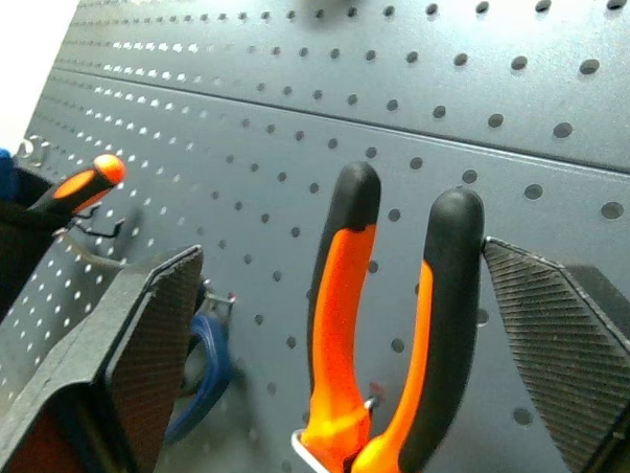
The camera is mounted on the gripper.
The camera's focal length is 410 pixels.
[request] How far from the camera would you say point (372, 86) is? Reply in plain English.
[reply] Point (372, 86) appears at a camera distance of 9.0 inches.
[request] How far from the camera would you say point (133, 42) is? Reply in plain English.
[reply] Point (133, 42) appears at a camera distance of 16.8 inches.
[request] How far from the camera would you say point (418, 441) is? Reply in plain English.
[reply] Point (418, 441) appears at a camera distance of 4.2 inches.
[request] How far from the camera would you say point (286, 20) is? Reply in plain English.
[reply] Point (286, 20) appears at a camera distance of 11.1 inches.
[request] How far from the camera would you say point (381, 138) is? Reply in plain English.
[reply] Point (381, 138) appears at a camera distance of 8.5 inches.
